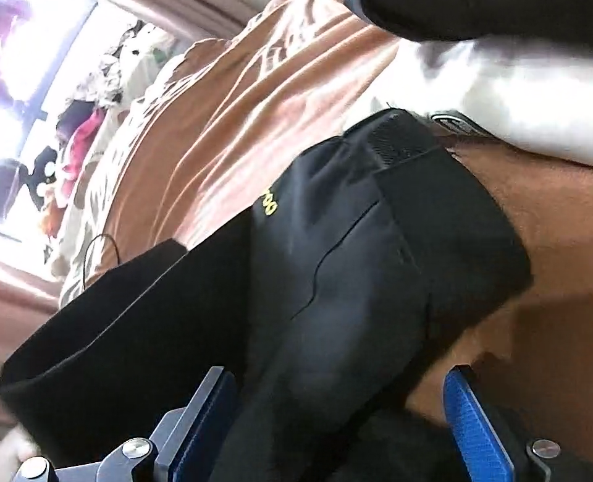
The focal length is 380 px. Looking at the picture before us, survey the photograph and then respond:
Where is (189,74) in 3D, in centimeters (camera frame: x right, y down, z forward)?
(-23.2, -35.3, 73.2)

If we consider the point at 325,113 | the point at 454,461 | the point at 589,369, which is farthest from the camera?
the point at 325,113

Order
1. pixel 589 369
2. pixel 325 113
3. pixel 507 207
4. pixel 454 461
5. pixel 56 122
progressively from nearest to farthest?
pixel 589 369, pixel 454 461, pixel 507 207, pixel 325 113, pixel 56 122

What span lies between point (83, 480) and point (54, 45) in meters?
2.517

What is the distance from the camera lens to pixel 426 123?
5.91 inches

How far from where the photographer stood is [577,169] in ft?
0.350

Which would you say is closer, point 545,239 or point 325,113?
point 545,239

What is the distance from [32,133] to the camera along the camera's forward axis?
73.15 inches

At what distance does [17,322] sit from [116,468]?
1.632 meters

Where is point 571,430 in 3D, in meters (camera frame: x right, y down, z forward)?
(0.079, 0.054, 0.079)

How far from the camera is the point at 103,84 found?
130.4 cm

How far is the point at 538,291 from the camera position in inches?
4.13

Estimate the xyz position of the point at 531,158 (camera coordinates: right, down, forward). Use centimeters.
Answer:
(8.8, -3.4, 12.4)

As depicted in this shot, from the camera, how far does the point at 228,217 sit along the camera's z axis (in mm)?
367

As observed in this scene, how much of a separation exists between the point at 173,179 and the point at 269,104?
236 mm

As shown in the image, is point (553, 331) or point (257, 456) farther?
point (257, 456)

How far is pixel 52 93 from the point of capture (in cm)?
186.7

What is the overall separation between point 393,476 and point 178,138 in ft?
1.831

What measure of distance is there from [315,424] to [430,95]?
0.139 metres

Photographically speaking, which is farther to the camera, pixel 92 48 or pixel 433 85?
pixel 92 48

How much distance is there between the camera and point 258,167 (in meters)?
0.349

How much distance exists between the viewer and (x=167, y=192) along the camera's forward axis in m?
0.544

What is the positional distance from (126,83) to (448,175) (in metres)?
1.527
